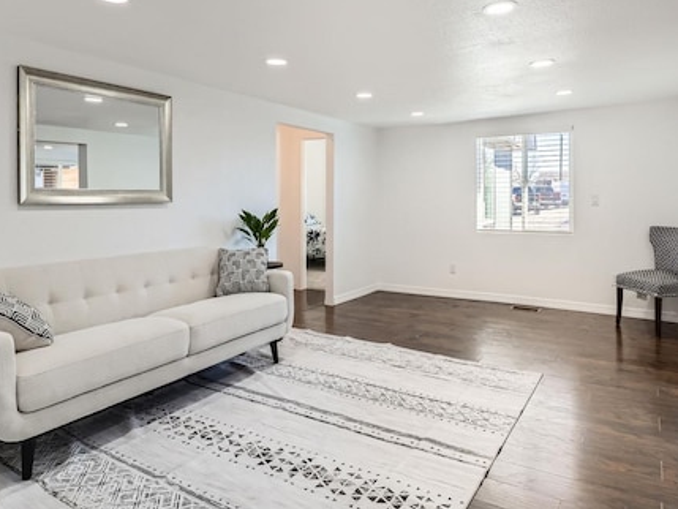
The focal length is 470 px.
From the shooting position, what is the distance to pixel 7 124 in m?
2.91

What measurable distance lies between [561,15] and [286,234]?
4785mm

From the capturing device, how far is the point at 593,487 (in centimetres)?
215

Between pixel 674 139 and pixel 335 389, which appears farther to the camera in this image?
pixel 674 139

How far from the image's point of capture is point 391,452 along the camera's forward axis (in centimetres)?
253

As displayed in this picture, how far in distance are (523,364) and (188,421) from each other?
8.02ft

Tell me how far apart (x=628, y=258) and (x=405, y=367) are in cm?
300

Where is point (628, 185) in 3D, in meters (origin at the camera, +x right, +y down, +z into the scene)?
(3.13, -0.75, 4.82)

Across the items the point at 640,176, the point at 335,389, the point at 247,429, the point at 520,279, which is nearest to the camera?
the point at 247,429

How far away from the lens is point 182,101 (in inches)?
153

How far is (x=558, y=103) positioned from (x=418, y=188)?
217 cm

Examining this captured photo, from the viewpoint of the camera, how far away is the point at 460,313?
17.4 feet

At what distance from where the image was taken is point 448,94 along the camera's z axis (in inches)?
165

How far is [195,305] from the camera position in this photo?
349 cm

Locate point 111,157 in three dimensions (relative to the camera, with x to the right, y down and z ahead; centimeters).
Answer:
(-163, -72, 347)

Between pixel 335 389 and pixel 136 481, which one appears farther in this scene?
pixel 335 389

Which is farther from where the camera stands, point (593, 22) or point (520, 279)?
point (520, 279)

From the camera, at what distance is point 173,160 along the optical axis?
3.87 metres

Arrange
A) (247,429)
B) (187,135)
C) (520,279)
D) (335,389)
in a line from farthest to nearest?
(520,279), (187,135), (335,389), (247,429)

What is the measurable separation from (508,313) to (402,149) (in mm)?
2614

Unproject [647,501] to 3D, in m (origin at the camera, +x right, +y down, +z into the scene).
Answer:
(1.32, 1.05, 2.03)

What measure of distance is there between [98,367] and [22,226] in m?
1.14

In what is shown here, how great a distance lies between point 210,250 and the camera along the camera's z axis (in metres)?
4.04
